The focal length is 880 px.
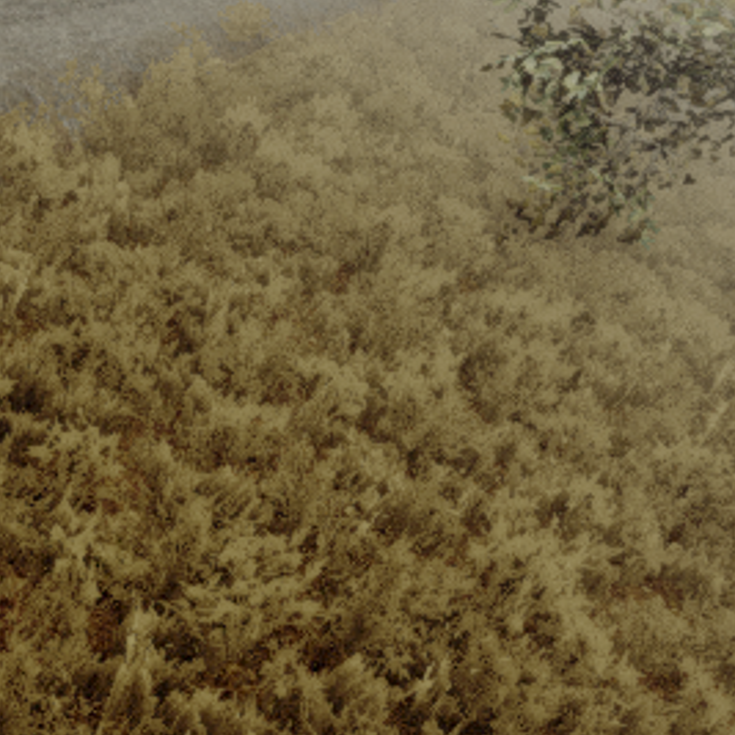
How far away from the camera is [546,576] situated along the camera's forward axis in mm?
4946

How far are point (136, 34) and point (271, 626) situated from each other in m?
6.99

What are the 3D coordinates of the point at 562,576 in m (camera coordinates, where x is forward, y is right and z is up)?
(5.07, 1.04, -1.11)

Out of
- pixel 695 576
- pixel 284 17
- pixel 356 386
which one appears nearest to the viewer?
pixel 356 386

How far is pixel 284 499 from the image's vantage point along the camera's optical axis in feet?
16.5

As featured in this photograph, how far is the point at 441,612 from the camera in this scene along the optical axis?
184 inches

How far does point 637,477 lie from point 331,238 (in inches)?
118

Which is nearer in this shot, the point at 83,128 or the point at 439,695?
the point at 439,695

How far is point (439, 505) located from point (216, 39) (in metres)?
6.98

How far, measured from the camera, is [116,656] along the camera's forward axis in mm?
3821

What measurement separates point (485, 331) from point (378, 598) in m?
3.08

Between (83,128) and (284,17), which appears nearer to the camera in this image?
(83,128)

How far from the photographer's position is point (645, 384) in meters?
7.60

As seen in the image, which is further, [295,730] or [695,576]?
[695,576]

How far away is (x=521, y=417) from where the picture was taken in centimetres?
674

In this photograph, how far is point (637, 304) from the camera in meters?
8.19

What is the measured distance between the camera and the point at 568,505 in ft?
20.0

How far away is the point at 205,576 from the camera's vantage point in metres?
4.21

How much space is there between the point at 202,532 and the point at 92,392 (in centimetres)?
116

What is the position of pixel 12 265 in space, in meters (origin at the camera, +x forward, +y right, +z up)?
(5.76, -2.43, 0.70)

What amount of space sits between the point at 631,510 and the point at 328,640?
2422 millimetres

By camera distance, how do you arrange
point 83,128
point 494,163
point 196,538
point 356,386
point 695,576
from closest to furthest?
point 196,538 < point 356,386 < point 695,576 < point 83,128 < point 494,163

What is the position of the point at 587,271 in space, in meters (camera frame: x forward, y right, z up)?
(8.56, 2.06, 0.96)
